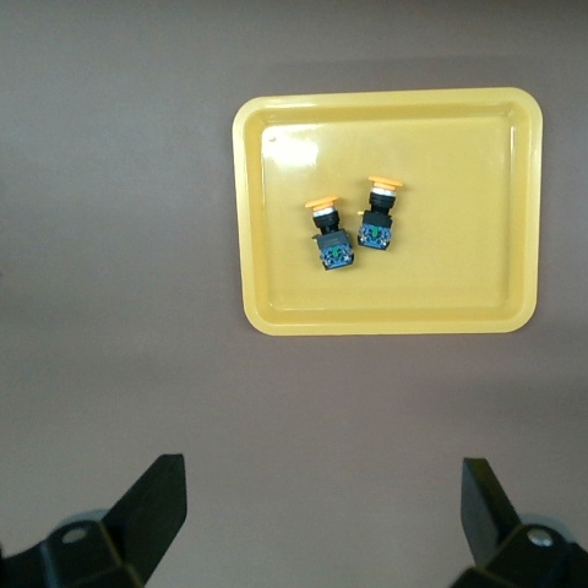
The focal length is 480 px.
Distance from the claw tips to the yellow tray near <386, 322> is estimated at 39 cm.
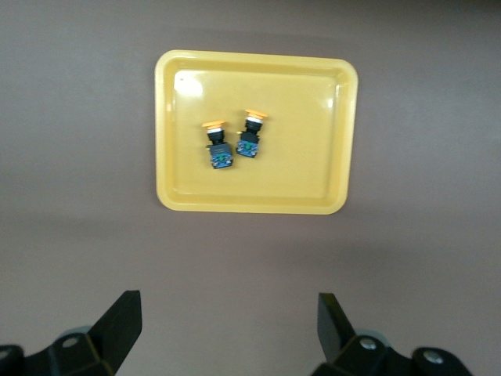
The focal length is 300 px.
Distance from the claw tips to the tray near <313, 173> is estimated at 42 cm.
